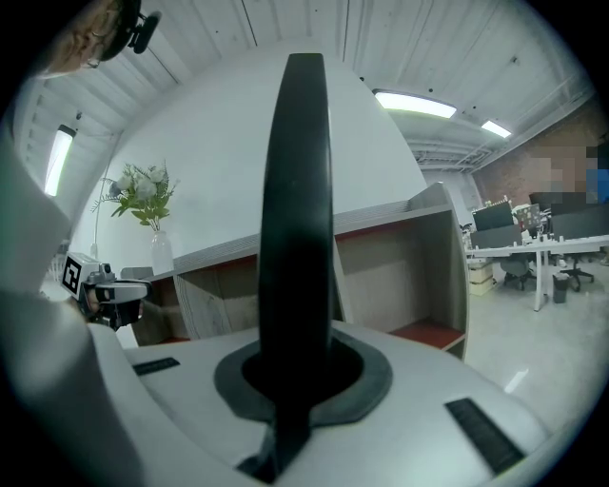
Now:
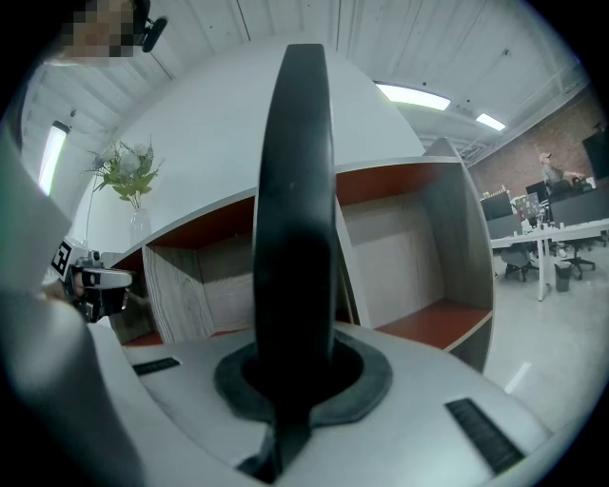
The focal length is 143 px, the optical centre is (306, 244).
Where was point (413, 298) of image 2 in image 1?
[400, 316]
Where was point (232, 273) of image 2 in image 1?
[250, 291]
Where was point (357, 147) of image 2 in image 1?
[359, 181]
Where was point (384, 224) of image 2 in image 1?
[378, 254]
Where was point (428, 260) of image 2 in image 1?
[415, 284]
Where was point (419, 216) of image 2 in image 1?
[410, 246]
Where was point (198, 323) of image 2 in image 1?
[220, 333]
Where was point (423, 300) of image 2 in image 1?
[409, 318]
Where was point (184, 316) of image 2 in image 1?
[210, 328]
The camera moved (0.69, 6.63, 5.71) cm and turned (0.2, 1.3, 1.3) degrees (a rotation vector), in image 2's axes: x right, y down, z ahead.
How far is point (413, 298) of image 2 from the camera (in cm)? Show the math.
In image 1: (400, 316)
Lens distortion: too large to triangulate
Depth by eye ≈ 26.2 cm
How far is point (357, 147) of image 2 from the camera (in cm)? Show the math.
In image 1: (359, 181)
Lens distortion: too large to triangulate
Depth by eye ≈ 30.1 cm
